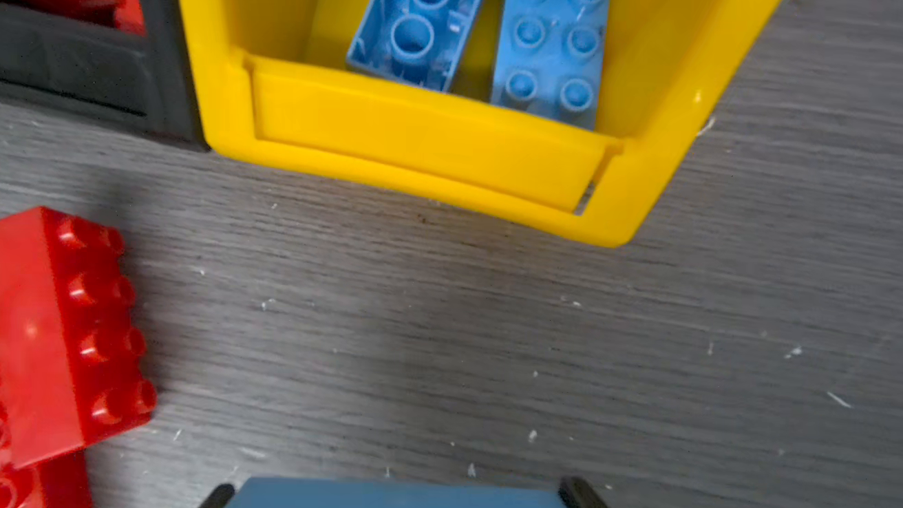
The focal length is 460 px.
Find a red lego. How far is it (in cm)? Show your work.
Location: (77, 394)
Edges: (38, 208), (89, 445)
Size in the image = sqrt((89 - 38)**2 + (445 - 208)**2) = 242 px
Physical size ~ 6.3 cm
Depth = focal length * physical size / size in the image = 460 * 6.3 / 242 = 12.0 cm
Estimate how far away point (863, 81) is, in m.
0.160
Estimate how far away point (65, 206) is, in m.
0.163
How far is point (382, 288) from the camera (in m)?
0.155
